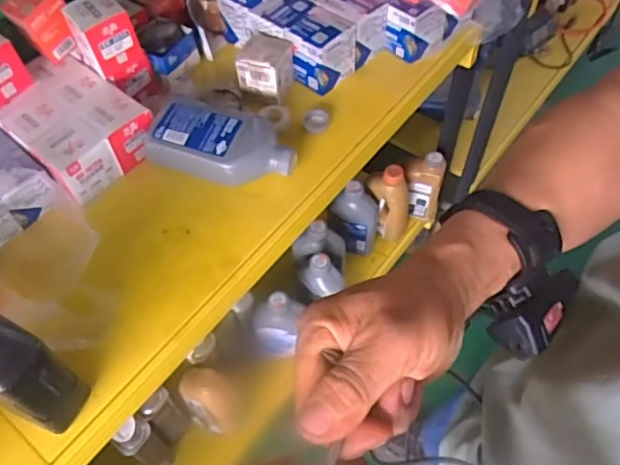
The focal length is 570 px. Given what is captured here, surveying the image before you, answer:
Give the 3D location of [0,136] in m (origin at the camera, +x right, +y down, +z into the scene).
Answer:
(-0.452, -0.140, 0.807)

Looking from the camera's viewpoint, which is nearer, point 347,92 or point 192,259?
point 192,259

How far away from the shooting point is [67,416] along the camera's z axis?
62.2cm

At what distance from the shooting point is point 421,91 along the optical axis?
962 mm

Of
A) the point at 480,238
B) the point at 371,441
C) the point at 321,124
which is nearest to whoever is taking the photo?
the point at 371,441

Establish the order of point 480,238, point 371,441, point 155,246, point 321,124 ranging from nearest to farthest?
point 371,441
point 480,238
point 155,246
point 321,124

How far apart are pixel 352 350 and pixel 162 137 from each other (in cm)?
60.8

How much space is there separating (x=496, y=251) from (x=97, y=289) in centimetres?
53.9

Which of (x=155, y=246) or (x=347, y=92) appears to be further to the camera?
(x=347, y=92)

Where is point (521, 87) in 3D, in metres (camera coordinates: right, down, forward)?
(0.613, -0.421, 1.682)

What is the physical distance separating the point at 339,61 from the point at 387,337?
71.0 centimetres

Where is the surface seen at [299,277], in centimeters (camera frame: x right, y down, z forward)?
(-2.4, 9.4, 120.5)

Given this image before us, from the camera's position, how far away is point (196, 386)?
999 mm

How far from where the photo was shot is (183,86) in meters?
0.915

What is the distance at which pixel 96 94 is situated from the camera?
2.736 feet

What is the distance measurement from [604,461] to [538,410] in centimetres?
8.6

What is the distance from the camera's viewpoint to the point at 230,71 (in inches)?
38.47

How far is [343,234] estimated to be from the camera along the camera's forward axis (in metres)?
1.292

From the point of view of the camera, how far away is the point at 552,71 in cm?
171.4

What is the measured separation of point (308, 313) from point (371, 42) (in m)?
0.747

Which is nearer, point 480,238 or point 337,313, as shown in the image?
point 337,313

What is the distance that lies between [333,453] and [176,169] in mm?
636

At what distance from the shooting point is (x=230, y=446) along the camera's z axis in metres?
1.181
